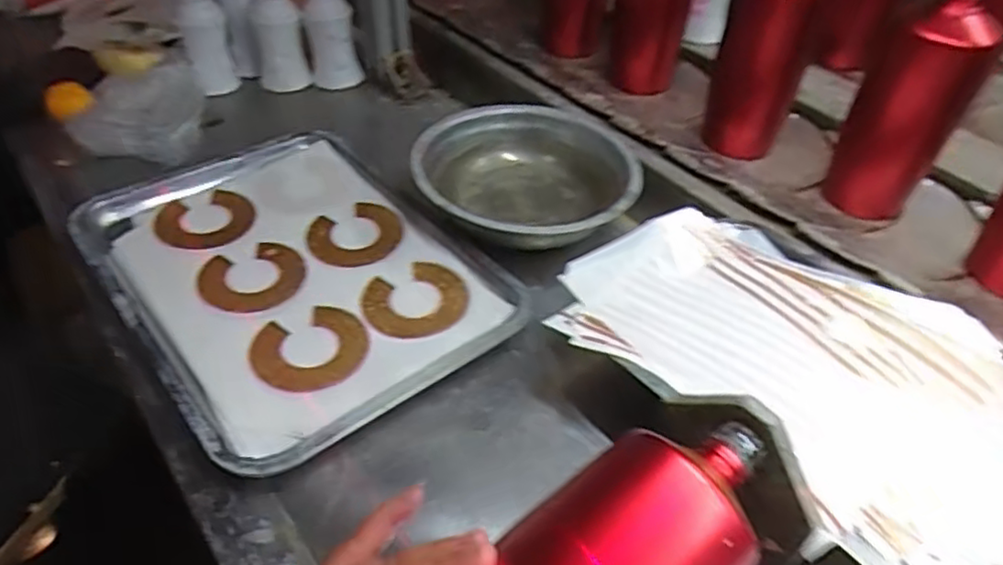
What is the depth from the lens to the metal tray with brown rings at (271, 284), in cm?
56.8
